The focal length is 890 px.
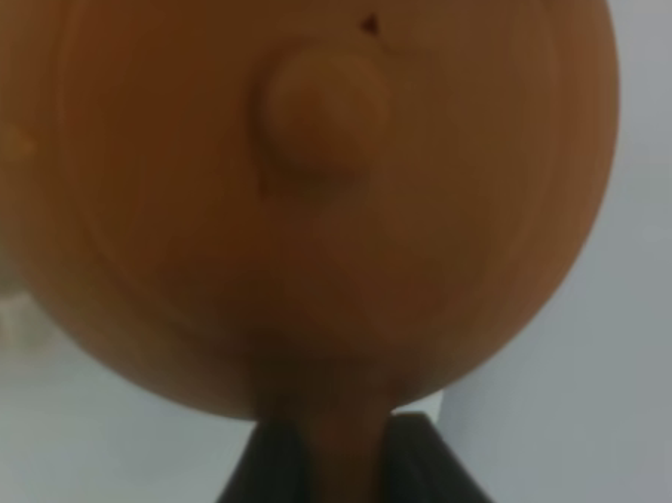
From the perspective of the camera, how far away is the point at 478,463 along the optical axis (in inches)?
14.16

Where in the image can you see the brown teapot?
[287, 137]

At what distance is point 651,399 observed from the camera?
1.046ft

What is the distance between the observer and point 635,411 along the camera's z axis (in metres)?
0.32

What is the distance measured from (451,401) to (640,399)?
0.07 m

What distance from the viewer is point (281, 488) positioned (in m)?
0.10

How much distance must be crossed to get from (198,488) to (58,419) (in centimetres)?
6.3

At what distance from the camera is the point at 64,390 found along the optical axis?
0.727ft

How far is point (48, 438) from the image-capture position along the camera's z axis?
22.4cm

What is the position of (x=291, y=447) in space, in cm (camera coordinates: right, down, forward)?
(-0.5, 2.3, 10.5)

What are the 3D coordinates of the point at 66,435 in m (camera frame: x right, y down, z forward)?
(-0.069, 0.047, 0.227)

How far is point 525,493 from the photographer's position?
35.0 centimetres

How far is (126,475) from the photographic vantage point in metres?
0.25
